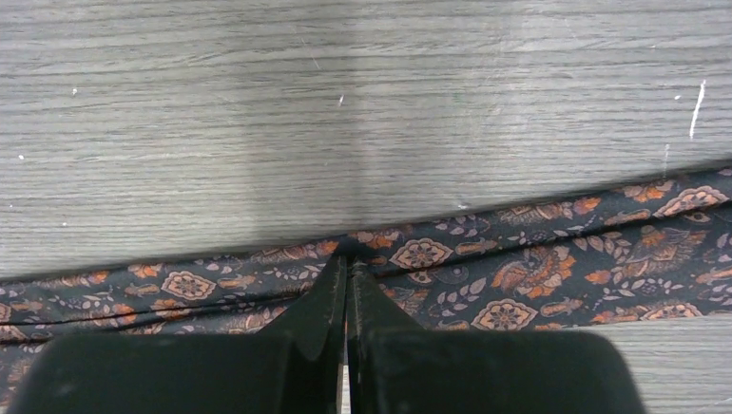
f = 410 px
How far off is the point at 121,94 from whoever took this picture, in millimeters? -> 121 millimeters
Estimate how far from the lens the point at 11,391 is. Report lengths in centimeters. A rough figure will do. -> 17 centimeters
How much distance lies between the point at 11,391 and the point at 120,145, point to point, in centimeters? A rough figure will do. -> 13 centimeters
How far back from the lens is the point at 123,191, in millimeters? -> 136 millimeters
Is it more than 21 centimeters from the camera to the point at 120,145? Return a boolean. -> false
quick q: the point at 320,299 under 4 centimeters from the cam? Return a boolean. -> false
